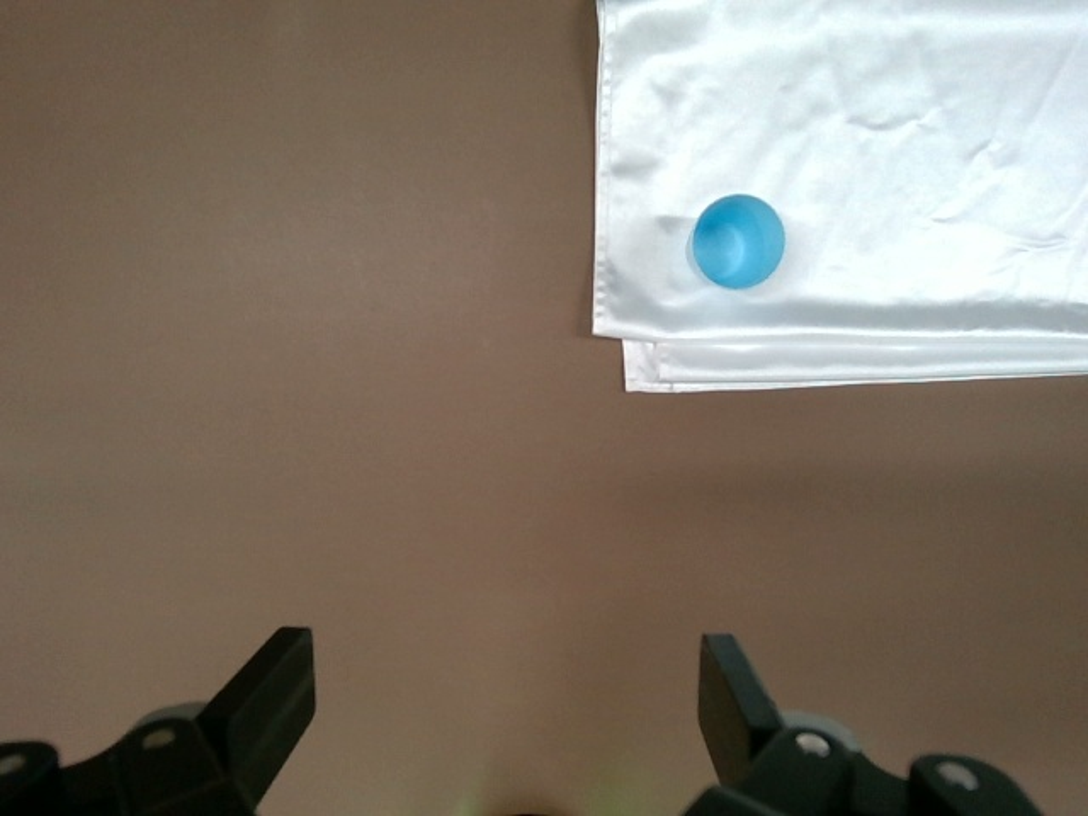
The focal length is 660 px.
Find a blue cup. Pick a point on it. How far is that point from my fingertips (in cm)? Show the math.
Where the fingertips would meet: pixel (507, 664), depth: about 16.4 cm
Blue cup: pixel (740, 243), depth: about 55.9 cm
Ahead = object depth - fingertip depth = 55.9 - 16.4 = 39.5 cm
Right of the fingertips: about 17.3 cm
Down from the fingertips: about -20.8 cm
Total distance = sqrt(ahead^2 + right^2 + down^2) = sqrt(39.5^2 + 17.3^2 + (-20.8)^2) = 47.9 cm
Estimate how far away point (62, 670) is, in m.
0.697
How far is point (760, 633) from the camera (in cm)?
66.7
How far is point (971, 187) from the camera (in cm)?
59.2
